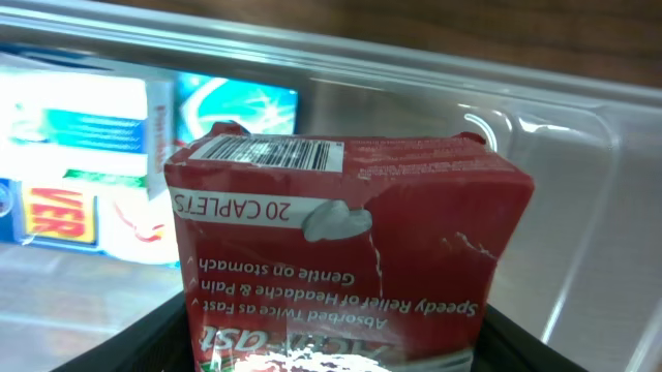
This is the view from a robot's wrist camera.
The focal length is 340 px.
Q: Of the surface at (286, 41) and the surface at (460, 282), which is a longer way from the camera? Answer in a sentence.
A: The surface at (286, 41) lies farther out.
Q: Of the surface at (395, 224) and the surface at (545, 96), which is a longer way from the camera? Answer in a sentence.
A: The surface at (545, 96) lies farther out.
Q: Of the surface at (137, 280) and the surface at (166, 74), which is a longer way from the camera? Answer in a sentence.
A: The surface at (137, 280) lies farther out.
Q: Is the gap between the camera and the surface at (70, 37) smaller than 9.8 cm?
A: No.
